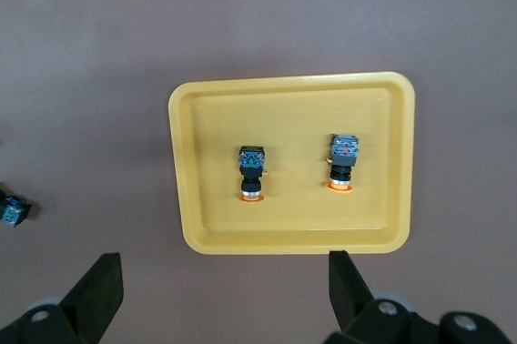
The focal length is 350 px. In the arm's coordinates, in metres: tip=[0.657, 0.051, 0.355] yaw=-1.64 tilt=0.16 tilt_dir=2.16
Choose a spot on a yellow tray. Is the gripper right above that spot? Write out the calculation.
Yellow tray: pixel (289, 116)
Going straight down, the gripper lands at: (270, 117)
Offset right in the image: about 0.028 m
Offset up in the image: about 0.003 m
Image right, in the arm's axes = (cos(yaw), sin(yaw)) = (cos(-1.64), sin(-1.64)) = (-0.069, -0.998)
Image up, in the arm's axes = (-sin(yaw), cos(yaw)) = (0.998, -0.069)
Move = offset right * image right + offset up * image up = 0.028 * (-0.069, -0.998) + 0.003 * (0.998, -0.069) = (0.001, -0.028) m
Goal = tip + move = (0.657, 0.051) + (0.001, -0.028) = (0.658, 0.023) m
Length of the move = sqrt(0.001^2 + (-0.028)^2) = 0.028 m
Lined up (within 0.02 m)? 0.028 >= 0.02, so no
